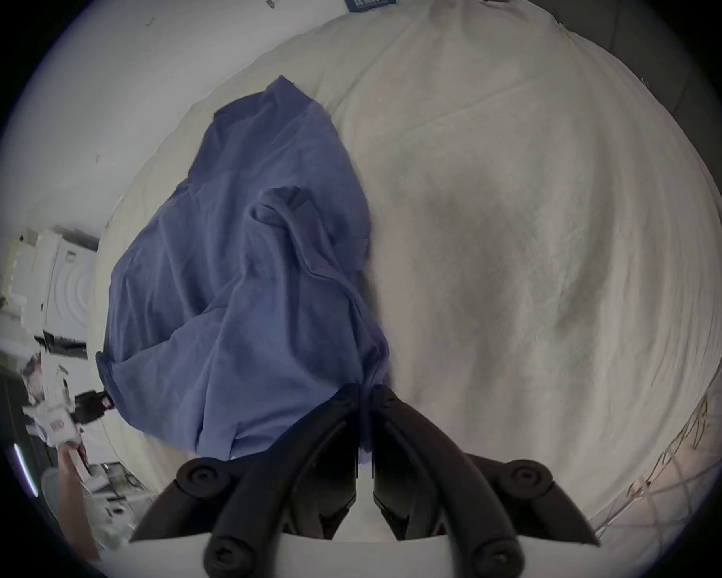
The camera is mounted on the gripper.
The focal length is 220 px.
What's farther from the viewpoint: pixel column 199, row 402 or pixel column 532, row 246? The more distant is pixel column 199, row 402.
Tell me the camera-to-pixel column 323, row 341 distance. Maybe 12.5 cm.
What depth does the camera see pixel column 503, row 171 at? Looks like 12.3 cm.
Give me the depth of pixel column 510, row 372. I'd estimate 10.5 cm.
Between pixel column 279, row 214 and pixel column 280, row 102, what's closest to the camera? Pixel column 279, row 214 is the nearer one.
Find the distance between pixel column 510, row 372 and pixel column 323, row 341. Around 11.1 cm, point to point.
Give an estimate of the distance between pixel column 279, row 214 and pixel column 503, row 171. Somewhere around 15.7 cm.
